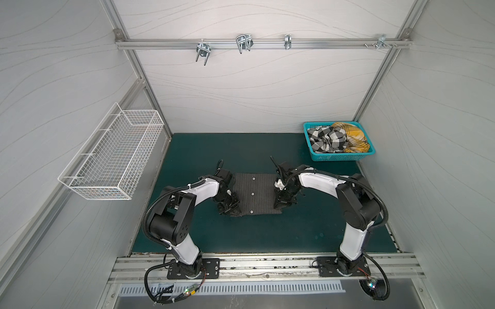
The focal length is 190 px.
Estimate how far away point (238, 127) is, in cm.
123.2
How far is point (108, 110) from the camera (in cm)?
70.9
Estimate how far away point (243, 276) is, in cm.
74.1
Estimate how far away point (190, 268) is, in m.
0.629
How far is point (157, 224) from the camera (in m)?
0.472
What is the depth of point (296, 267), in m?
0.765
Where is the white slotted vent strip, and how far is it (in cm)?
(136, 290), 70.7 cm
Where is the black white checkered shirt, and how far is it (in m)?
(323, 138), 1.120 m
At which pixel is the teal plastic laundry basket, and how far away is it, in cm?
(351, 156), 105.9 cm
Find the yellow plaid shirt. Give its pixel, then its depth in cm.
(357, 142), 105.5 cm
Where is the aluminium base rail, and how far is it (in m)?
(124, 268), 0.763 m
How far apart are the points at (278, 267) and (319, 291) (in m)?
0.169
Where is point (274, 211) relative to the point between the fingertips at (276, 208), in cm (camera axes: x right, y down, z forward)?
-1.0, 0.7, -2.8
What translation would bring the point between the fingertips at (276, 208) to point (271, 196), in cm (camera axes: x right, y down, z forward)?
-2.2, -5.1, 2.4
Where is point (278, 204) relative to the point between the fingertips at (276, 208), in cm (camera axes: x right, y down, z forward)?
0.0, -4.4, -8.2
